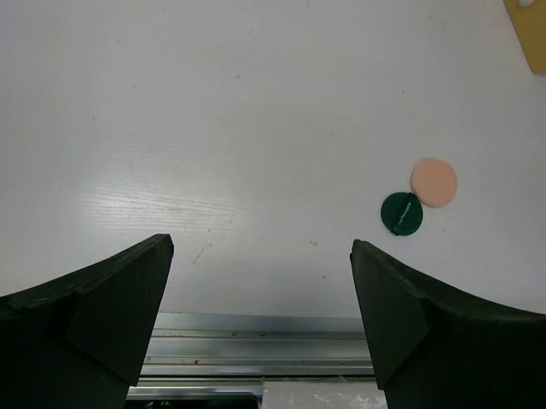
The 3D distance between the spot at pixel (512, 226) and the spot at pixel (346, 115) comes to 25.2 centimeters.
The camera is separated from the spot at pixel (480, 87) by 43.1 centimeters.
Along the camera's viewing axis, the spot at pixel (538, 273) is 41.6 centimeters out.
